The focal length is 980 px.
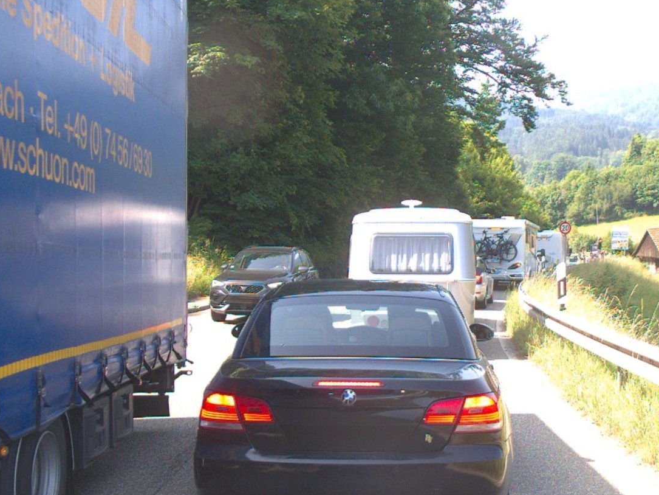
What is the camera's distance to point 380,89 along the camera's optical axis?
41.9m

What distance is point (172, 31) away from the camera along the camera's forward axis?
832cm

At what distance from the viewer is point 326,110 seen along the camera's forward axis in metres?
44.5

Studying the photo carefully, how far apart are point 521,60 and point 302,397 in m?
64.1

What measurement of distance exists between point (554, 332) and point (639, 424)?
694 cm

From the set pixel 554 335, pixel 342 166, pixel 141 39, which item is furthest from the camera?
pixel 342 166

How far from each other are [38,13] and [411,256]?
10.2m

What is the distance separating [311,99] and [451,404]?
3472cm

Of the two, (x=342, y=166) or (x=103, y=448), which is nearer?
(x=103, y=448)

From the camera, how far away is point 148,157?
24.1 ft

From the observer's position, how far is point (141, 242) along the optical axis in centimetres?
719

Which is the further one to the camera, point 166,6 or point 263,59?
point 263,59

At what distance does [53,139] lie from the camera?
5110mm

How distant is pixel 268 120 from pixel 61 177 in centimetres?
3031

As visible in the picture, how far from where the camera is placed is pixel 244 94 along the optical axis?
35.9 m

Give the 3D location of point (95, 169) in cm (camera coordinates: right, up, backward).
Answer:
(-141, 45, -603)

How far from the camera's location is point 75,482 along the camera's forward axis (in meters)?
5.83

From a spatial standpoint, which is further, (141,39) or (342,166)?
(342,166)

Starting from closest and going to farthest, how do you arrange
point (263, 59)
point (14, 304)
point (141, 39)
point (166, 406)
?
point (14, 304) < point (141, 39) < point (166, 406) < point (263, 59)

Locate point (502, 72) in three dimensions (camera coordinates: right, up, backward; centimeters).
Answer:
(1205, 1159, -6798)

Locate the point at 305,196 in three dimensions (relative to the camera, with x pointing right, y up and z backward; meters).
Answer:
(-0.90, 1.88, -37.72)

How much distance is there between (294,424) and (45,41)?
7.29 feet

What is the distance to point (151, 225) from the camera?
7.51 meters
